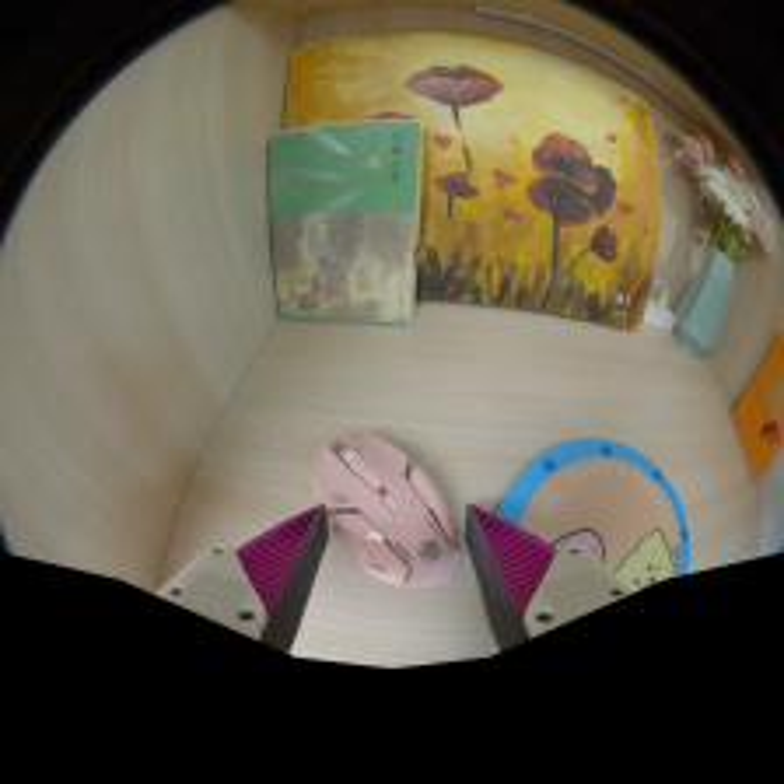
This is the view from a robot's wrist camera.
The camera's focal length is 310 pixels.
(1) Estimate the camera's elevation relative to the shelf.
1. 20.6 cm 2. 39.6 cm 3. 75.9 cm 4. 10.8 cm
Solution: 1. 20.6 cm
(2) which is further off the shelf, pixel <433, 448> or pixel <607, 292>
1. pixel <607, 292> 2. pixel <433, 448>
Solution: 1. pixel <607, 292>
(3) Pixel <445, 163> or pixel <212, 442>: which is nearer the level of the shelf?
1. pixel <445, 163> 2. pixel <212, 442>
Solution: 2. pixel <212, 442>
